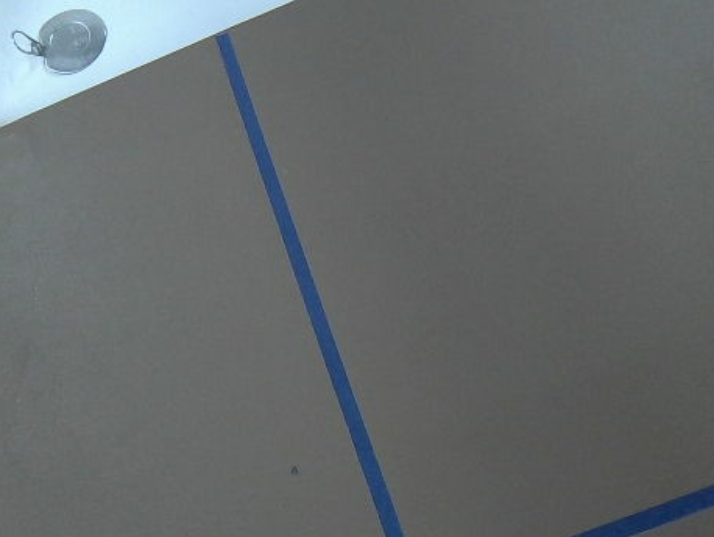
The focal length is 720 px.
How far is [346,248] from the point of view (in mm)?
465

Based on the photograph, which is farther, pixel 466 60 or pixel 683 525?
pixel 466 60

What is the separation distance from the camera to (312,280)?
46.3cm

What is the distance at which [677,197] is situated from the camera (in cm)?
43.9

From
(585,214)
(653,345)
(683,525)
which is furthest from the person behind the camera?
(585,214)

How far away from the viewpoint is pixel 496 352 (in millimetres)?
430

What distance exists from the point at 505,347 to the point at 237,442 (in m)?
0.17

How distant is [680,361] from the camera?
0.41 metres

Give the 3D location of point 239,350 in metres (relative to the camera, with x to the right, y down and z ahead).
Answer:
(-0.075, 0.052, 0.458)

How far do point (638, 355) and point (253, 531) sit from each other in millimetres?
248

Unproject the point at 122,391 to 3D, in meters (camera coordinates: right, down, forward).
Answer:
(-0.152, 0.079, 0.463)

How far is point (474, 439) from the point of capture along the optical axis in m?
0.42

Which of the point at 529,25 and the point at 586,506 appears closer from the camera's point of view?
the point at 586,506

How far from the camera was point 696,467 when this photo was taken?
39.4cm

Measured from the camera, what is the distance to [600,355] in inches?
16.52

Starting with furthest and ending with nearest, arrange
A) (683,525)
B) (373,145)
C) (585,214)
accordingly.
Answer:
(373,145)
(585,214)
(683,525)

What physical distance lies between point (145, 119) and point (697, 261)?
14.80 inches

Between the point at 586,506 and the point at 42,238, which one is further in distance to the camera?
the point at 42,238

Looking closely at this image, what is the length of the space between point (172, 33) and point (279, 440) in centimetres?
38.7

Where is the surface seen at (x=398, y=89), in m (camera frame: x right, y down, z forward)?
(0.028, -0.120, 0.492)

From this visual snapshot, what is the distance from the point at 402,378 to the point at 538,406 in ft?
0.26

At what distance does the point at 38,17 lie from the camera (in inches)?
26.47

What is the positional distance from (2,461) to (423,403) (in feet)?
0.91
